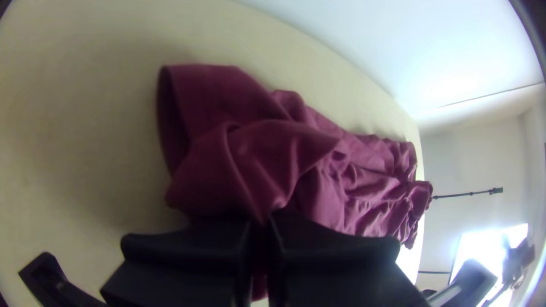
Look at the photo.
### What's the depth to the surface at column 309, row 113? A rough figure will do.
18 centimeters

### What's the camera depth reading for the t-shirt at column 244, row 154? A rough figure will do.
10 centimeters

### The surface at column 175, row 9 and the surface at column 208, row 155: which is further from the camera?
the surface at column 175, row 9

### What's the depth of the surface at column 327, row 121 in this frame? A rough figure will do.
20 centimeters

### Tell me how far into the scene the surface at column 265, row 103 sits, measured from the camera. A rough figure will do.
12 centimeters

